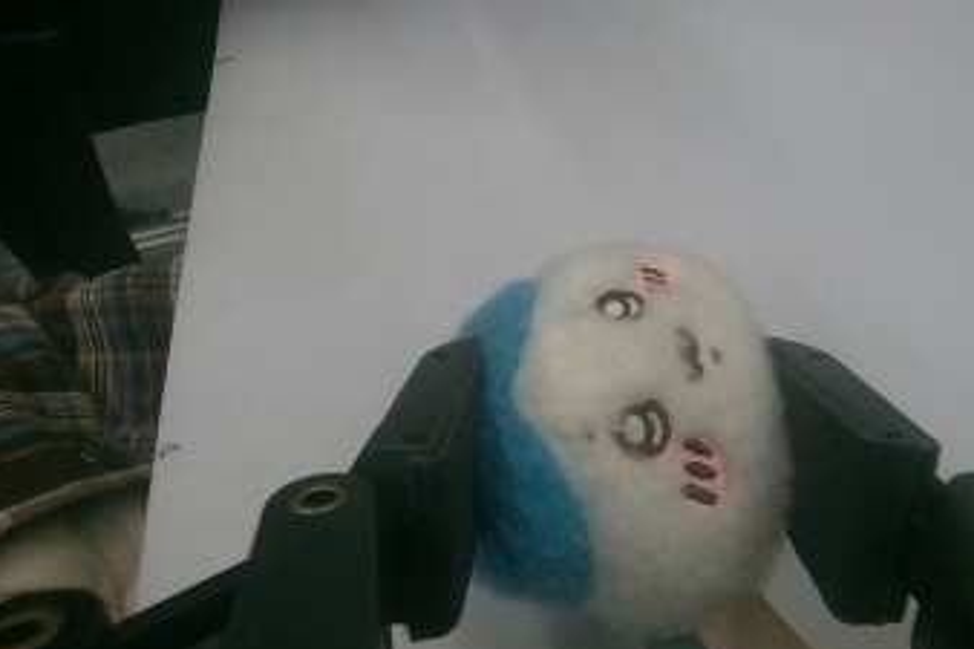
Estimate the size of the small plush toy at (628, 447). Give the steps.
Actual span ≈ 5.4 cm
Edge pixels: (619, 245), (638, 631)
Span in pixels = √((638 - 619)² + (631 - 245)²) = 386 px
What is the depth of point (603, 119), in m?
0.229
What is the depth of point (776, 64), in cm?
24.6
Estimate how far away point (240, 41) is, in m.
0.278
